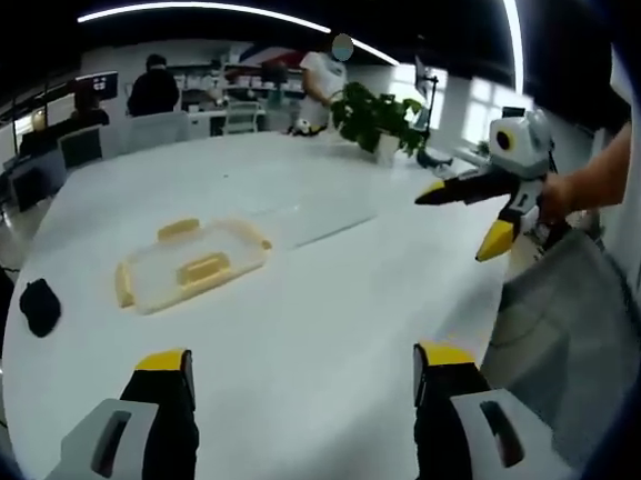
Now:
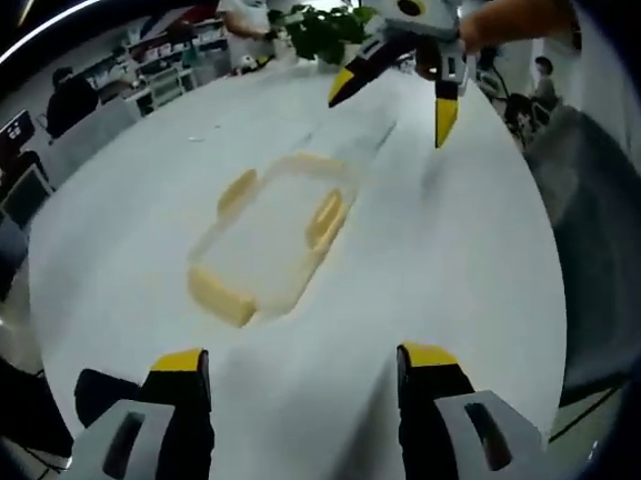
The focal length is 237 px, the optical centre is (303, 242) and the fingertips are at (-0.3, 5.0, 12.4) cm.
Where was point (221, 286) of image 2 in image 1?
[126, 281]
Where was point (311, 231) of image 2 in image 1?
[182, 273]
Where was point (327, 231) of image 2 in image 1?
[200, 280]
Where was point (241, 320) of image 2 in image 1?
[124, 304]
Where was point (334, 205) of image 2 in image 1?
[212, 264]
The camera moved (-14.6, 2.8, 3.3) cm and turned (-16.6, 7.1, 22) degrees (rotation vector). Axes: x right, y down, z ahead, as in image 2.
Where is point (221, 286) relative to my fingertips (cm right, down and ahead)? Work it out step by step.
Same point in image 1: (126, 281)
Lens distortion: too large to triangulate
Estimated depth ≈ 17.4 cm
Right of the camera ≈ -6.4 cm
Down from the camera ≈ 3.4 cm
From the fingertips = (right, down, depth) - fingertips = (-6.4, 3.4, 17.4) - (-0.3, 5.0, 12.4) = (-6.1, -1.6, 5.0) cm
Between the fingers? no
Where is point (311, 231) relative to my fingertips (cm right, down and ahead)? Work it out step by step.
Same point in image 1: (182, 273)
Lens distortion: too large to triangulate
Estimated depth ≈ 17.7 cm
Right of the camera = (x - centre x) · depth / focal length = (311 - 303) · 17.7 / 237 = 0.6 cm
Down from the camera = (y - centre y) · depth / focal length = (231 - 242) · 17.7 / 237 = -0.8 cm
From the fingertips = (right, down, depth) - fingertips = (0.6, -0.8, 17.7) - (-0.3, 5.0, 12.4) = (0.9, -5.8, 5.3) cm
Between the fingers? no
